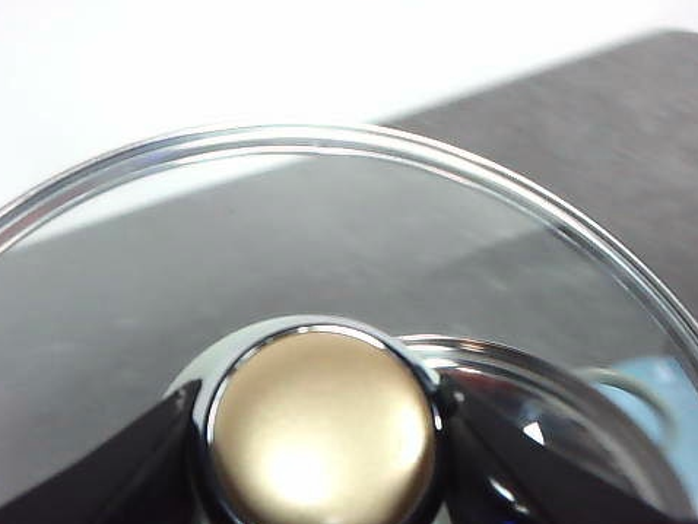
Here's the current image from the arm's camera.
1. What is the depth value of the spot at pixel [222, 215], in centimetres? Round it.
Maybe 79 cm.
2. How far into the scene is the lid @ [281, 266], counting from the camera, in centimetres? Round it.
It's roughly 71 cm from the lens.
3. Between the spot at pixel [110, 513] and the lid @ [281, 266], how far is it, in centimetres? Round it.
About 63 cm.
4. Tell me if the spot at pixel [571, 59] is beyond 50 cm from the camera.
yep
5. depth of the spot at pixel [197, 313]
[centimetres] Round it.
Its depth is about 66 cm.
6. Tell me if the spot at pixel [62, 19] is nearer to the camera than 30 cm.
nope
